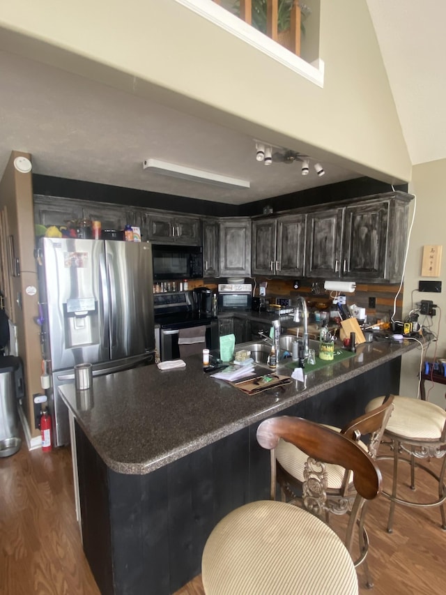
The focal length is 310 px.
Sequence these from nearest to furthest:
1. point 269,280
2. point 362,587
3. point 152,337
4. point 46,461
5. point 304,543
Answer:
1. point 304,543
2. point 362,587
3. point 46,461
4. point 152,337
5. point 269,280

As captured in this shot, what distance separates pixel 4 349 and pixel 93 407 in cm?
351

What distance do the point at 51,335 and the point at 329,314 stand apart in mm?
2791

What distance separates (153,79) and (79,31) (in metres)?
0.27

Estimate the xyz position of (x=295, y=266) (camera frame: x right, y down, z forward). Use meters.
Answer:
(0.87, -0.37, 3.68)

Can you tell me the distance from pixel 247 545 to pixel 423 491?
1823 millimetres

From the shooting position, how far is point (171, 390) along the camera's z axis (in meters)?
1.64

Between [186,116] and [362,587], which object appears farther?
[186,116]

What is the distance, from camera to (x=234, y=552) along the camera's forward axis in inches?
39.7

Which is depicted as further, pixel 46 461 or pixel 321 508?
pixel 46 461

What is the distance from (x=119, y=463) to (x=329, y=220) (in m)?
3.01

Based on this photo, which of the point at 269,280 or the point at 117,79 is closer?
the point at 117,79

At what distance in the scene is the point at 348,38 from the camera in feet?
6.24

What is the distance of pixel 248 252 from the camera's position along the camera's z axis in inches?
171

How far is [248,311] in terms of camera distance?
4.39m

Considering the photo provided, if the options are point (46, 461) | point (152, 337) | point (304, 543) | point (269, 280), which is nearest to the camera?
point (304, 543)

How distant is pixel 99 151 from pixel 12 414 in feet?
7.85

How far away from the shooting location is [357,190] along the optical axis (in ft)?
10.6

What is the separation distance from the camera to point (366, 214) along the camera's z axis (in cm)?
294

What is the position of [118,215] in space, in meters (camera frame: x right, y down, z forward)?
(-1.18, -0.93, 3.46)

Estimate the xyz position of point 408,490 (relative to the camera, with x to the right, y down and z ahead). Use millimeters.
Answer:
(1314, 1361, 2170)

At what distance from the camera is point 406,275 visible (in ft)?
9.73

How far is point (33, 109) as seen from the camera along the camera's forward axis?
1852 mm
